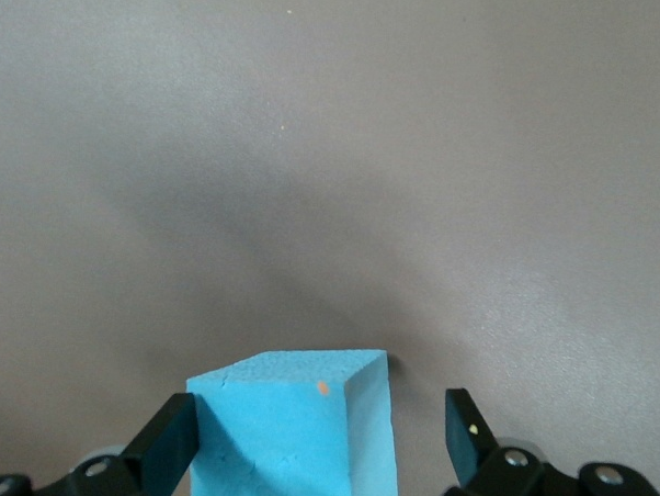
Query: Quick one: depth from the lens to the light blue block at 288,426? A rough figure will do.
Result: 13 cm
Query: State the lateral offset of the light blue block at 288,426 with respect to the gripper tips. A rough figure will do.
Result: 1 cm to the left
